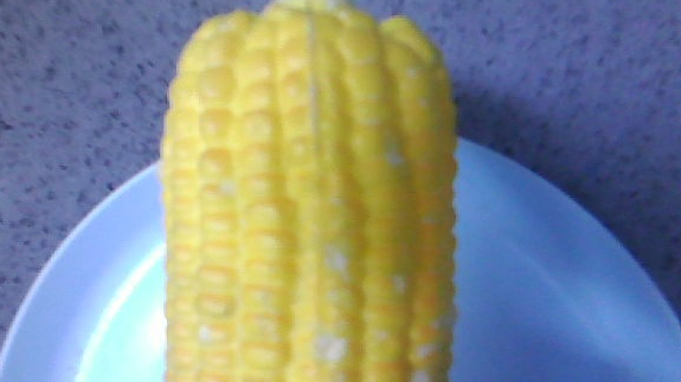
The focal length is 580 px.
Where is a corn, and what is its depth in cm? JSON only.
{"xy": [308, 167], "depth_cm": 8.0}
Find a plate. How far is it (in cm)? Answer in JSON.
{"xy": [569, 341], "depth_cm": 14.8}
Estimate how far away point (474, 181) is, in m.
0.15
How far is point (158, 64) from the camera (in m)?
0.19
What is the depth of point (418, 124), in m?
0.09
